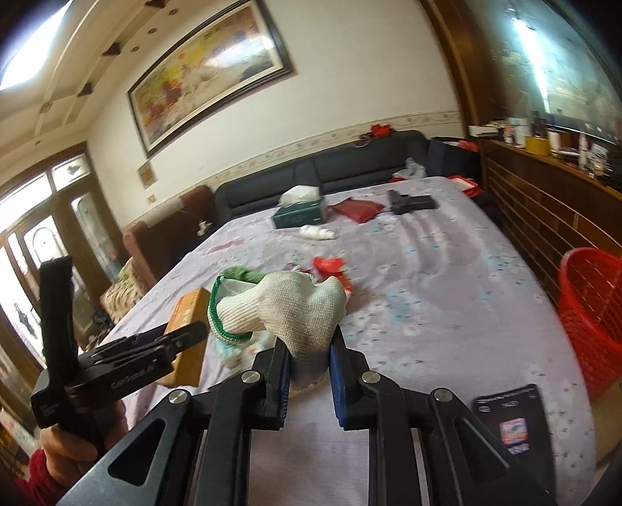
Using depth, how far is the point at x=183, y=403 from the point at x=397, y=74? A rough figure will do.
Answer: 1.99 meters
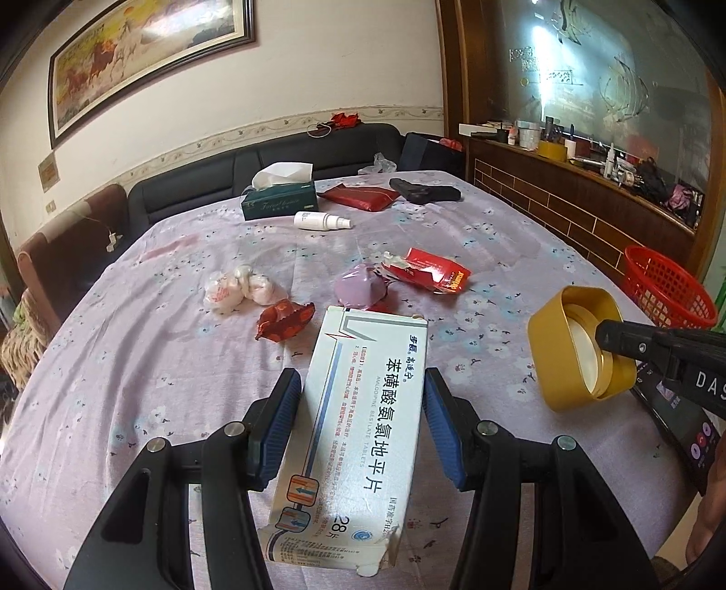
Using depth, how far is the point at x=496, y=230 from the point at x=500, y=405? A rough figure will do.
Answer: 0.31 meters
